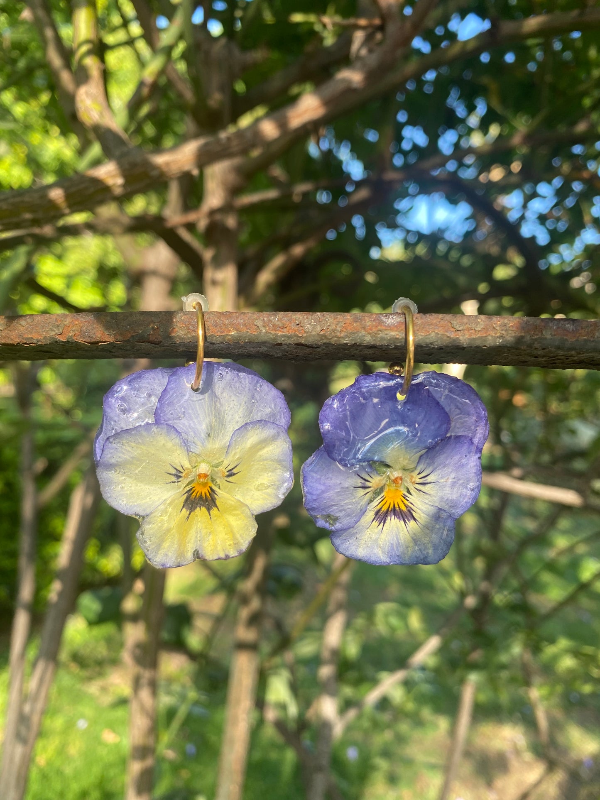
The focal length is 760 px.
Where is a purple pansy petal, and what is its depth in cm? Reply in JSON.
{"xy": [218, 405], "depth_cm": 11.3}
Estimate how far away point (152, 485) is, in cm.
11.3
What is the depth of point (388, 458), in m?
0.11
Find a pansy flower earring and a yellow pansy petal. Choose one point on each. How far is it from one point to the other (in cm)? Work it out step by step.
Pansy flower earring: pixel (194, 456), depth ≈ 11.3 cm
Yellow pansy petal: pixel (196, 531), depth ≈ 11.4 cm
Offset in the image plane ≈ 1.1 cm
Depth offset = 11.4 - 11.3 = 0.1 cm
Straight-line distance = √(offset in the image plane² + depth offset²) = √(1.1² + 0.1²) = 1.1 cm
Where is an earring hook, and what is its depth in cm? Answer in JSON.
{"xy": [410, 342], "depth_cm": 10.3}
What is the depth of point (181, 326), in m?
0.11
